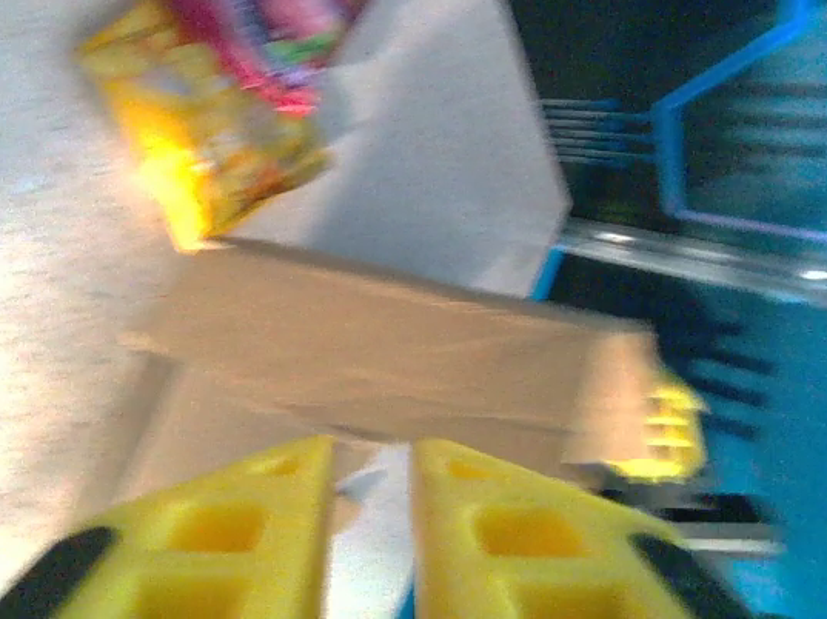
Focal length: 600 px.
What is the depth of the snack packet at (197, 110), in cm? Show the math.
Physical size ≈ 12.7 cm
Edge pixels: (133, 6), (256, 205)
Apparent size = √((256 - 133)² + (205 - 6)²) = 234 px
Depth = focal length × physical size / apparent size = 600 × 12.7 / 234 = 32.6 cm
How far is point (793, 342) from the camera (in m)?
0.735
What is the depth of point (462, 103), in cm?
58.7
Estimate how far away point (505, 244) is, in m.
0.742
